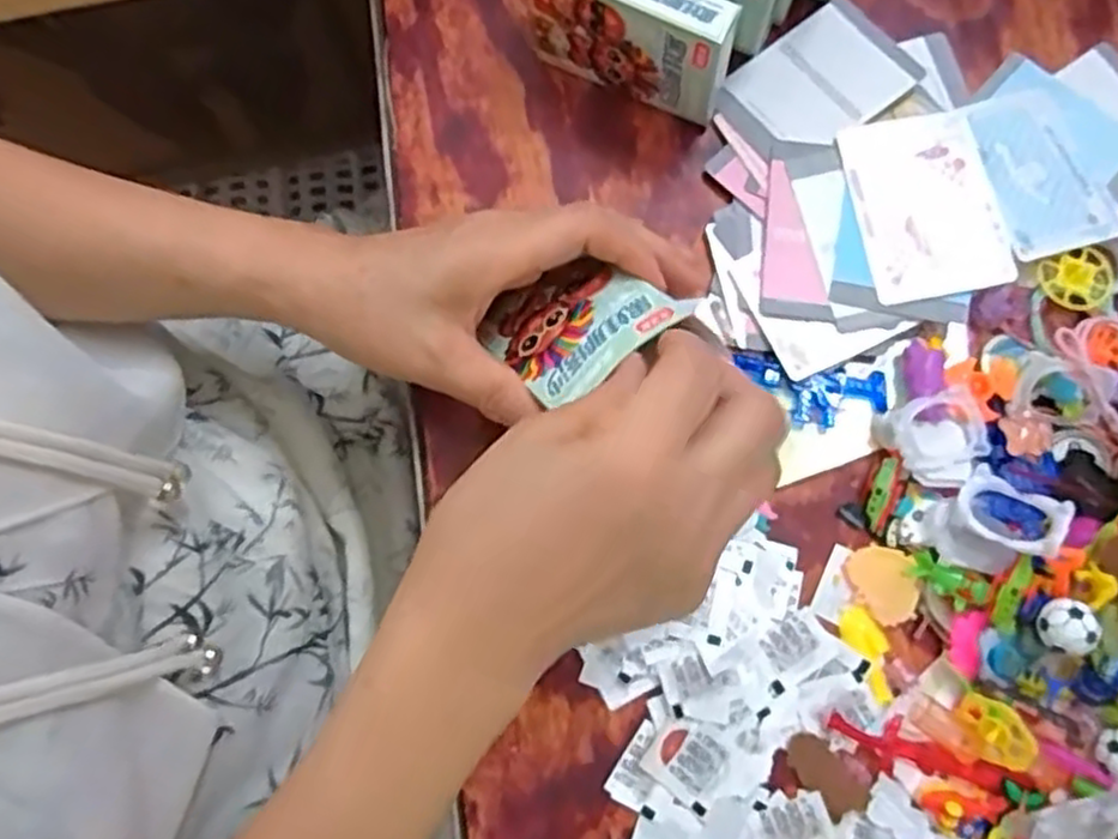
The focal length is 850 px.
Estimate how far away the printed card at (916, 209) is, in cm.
39.4
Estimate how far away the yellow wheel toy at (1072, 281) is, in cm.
38.9
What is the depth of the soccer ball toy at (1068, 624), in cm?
33.8
